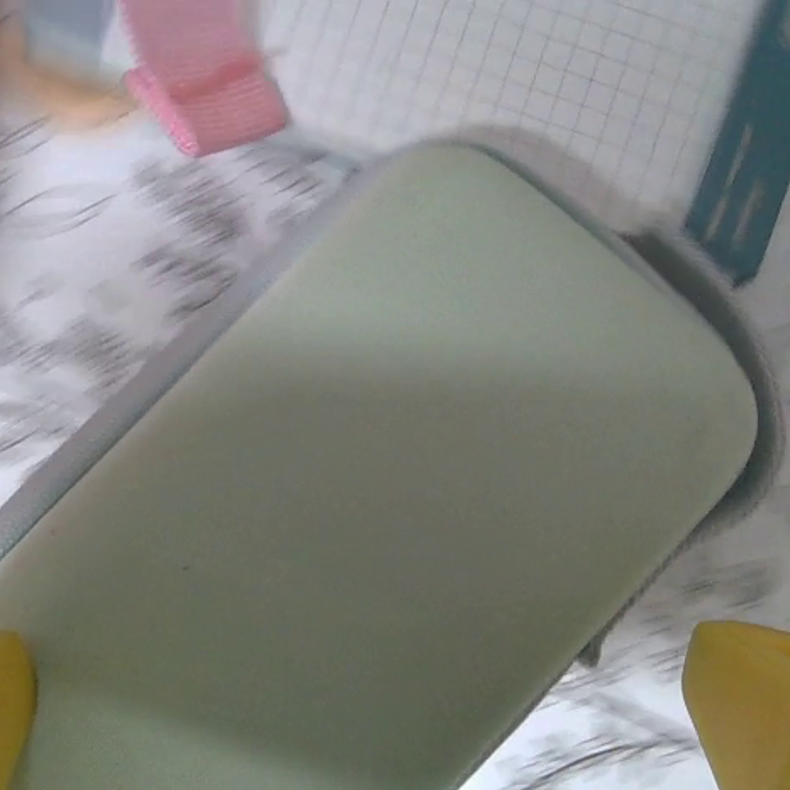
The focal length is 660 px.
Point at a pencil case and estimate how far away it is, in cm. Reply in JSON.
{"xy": [363, 492], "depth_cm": 9.9}
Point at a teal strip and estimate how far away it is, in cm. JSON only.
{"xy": [770, 127], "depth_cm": 13.4}
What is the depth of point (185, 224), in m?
0.134
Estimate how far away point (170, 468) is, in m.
0.097
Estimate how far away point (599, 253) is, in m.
0.105
